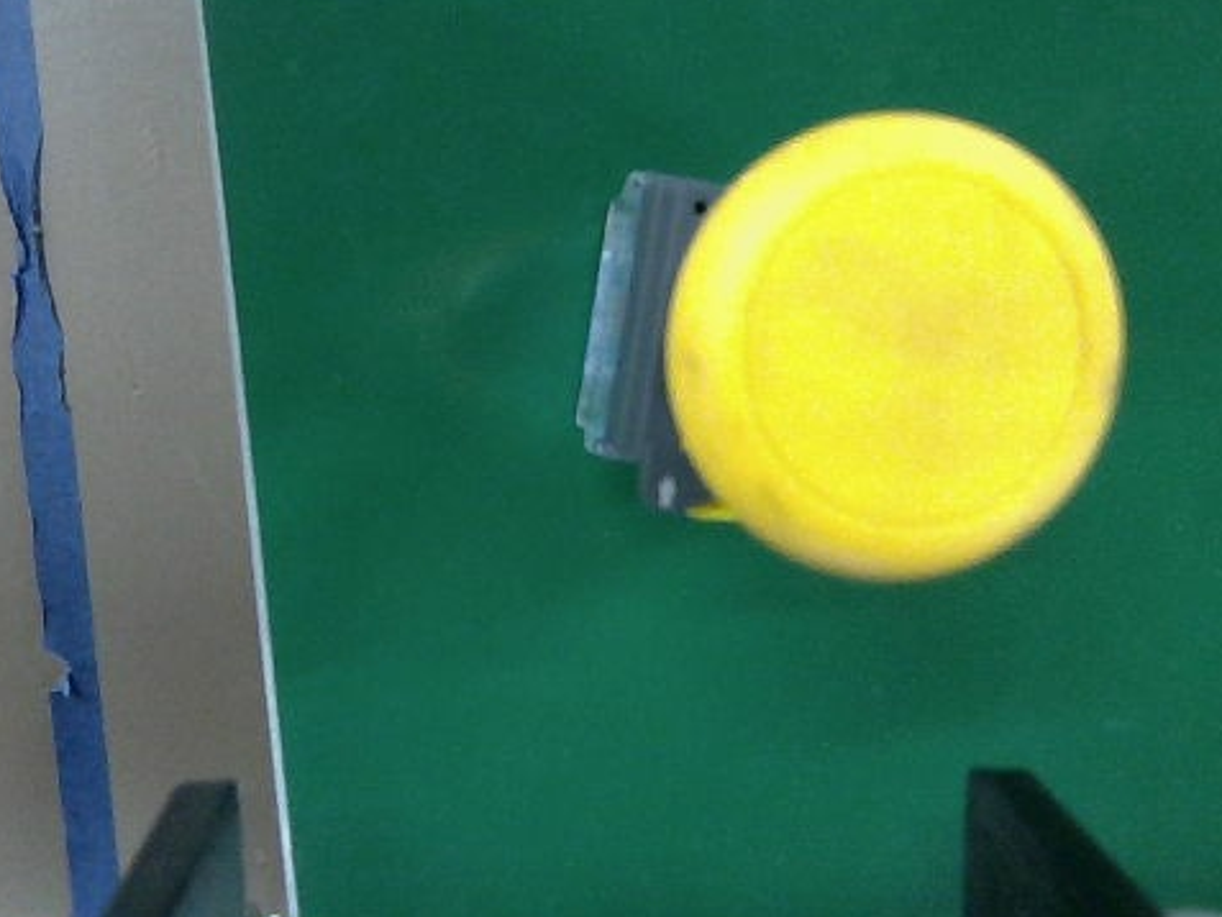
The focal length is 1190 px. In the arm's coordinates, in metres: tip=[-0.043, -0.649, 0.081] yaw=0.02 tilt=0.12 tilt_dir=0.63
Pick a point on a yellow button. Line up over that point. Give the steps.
Yellow button: pixel (897, 311)
Going straight down, the gripper lands at: (584, 777)
Offset right in the image ≈ 0.030 m
Offset up in the image ≈ 0.065 m
Image right, in the arm's axes = (cos(yaw), sin(yaw)) = (cos(0.02), sin(0.02)) = (1.000, 0.020)
Image up, in the arm's axes = (-sin(yaw), cos(yaw)) = (-0.020, 1.000)
Move = offset right · image right + offset up · image up = 0.030 · (1.000, 0.020) + 0.065 · (-0.020, 1.000) = (0.029, 0.066) m
Target = tip + move = (-0.043, -0.649) + (0.029, 0.066) = (-0.014, -0.583) m
Distance to move = √(0.029² + 0.066²) = 0.072 m
Lined up before the move (within 0.02 m)? 0.072 ≥ 0.02, so no
